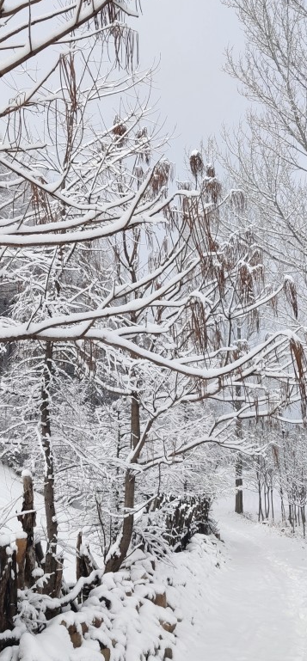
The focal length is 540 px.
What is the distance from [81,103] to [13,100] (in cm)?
106

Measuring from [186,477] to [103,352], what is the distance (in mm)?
5679

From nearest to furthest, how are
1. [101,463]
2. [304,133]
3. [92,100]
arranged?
1. [92,100]
2. [101,463]
3. [304,133]

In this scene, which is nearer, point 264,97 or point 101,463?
point 101,463

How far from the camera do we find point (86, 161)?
3820 mm

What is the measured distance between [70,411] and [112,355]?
3.97m

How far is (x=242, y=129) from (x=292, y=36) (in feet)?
6.61

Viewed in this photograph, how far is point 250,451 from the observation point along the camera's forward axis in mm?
5734

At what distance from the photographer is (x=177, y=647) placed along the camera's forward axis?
5.01 m

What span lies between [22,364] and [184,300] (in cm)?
496

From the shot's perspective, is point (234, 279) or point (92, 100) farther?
point (234, 279)

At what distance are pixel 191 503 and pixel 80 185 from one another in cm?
857

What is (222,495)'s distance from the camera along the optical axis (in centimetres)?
2019

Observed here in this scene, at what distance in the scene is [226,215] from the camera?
10174 millimetres

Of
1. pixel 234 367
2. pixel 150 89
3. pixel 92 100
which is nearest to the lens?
pixel 234 367

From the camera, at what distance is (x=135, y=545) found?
6636 millimetres

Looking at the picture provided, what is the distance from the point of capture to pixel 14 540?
131 inches

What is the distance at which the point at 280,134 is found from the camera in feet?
35.1

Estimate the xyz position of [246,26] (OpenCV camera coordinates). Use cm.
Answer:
(193, -634, 1079)

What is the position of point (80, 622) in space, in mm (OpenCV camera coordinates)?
(-482, 1932, 3734)

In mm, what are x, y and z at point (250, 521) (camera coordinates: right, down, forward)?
(5190, 10134, 29377)

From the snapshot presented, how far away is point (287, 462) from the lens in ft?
100

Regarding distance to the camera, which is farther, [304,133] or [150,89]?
[304,133]
